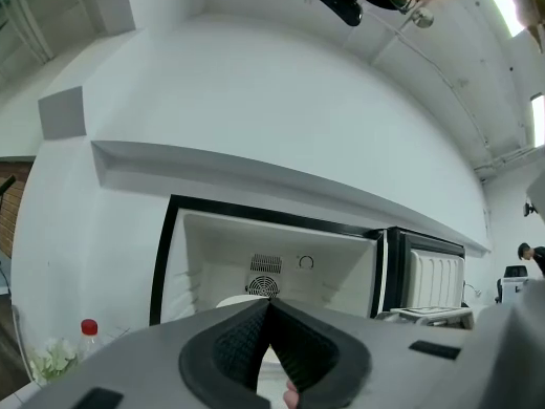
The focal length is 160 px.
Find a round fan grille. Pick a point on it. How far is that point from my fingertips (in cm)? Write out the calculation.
Where the fingertips would meet: pixel (275, 296), depth ≈ 11.0 cm
Round fan grille: pixel (261, 285), depth ≈ 42.9 cm
Forward = object depth − fingertip depth = 42.9 − 11.0 = 31.9 cm
Right of the fingertips ≈ -1.8 cm
Down from the fingertips ≈ 12.1 cm
Distance = √(forward² + right² + down²) = √(31.9² + (-1.8)² + 12.1²) = 34.2 cm
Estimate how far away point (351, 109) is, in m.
0.690
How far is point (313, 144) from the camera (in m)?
0.580
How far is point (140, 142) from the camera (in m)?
0.437
